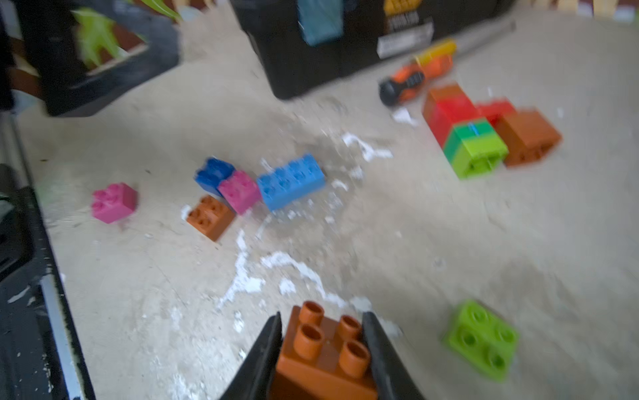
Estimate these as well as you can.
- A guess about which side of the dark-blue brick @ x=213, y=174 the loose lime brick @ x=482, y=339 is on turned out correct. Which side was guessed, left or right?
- Right.
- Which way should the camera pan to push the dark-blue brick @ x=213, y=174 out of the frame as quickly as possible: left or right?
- Right.
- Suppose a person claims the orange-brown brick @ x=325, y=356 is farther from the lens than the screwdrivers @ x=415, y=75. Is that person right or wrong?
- Wrong.
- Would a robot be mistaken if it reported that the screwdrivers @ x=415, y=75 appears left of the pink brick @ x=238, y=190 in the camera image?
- Yes.
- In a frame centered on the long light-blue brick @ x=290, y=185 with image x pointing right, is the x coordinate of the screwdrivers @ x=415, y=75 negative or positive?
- Positive.
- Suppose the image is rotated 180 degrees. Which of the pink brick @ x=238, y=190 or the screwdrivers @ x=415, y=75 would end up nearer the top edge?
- The pink brick.
